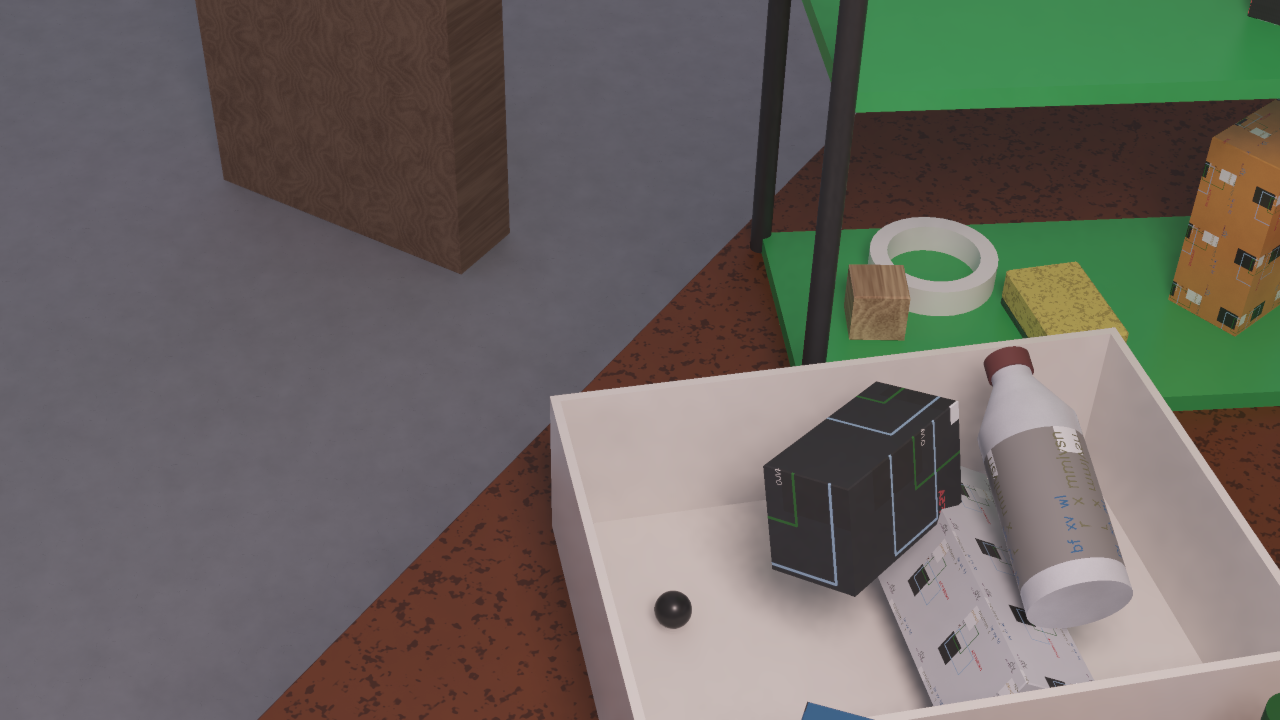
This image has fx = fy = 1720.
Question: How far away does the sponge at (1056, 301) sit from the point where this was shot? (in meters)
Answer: 1.34 m.

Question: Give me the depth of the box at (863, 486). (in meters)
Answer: 1.01 m.

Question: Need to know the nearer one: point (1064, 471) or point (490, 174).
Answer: Point (1064, 471).

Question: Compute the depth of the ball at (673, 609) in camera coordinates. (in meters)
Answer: 1.12 m.

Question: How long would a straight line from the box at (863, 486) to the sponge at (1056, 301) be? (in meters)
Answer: 0.40 m.

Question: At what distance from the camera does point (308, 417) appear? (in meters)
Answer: 2.63 m.

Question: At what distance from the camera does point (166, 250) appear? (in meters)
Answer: 2.95 m.

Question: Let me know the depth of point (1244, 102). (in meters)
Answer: 1.67 m.

